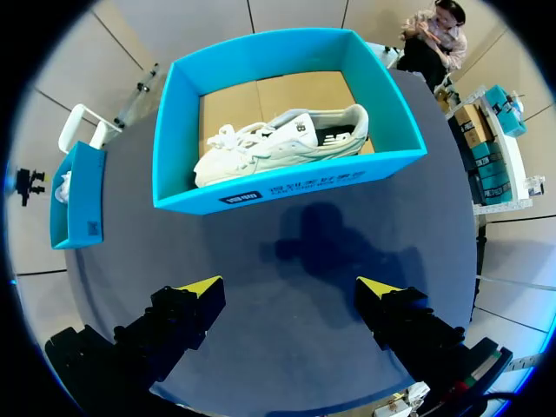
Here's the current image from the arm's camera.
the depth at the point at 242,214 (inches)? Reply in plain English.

The point at 242,214 is at a depth of 12.8 in.

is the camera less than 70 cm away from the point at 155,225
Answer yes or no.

Yes.

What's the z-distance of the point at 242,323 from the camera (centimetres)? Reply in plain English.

The camera is separated from the point at 242,323 by 31.0 cm.

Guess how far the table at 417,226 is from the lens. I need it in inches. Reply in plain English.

The distance from the camera to the table at 417,226 is 12.5 in.

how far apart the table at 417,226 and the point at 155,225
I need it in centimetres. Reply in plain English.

Measured in 3D, the distance from the table at 417,226 to the point at 155,225 is 56.7 cm.

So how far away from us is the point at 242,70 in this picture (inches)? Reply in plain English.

From the lens, the point at 242,70 is about 11.8 in away.

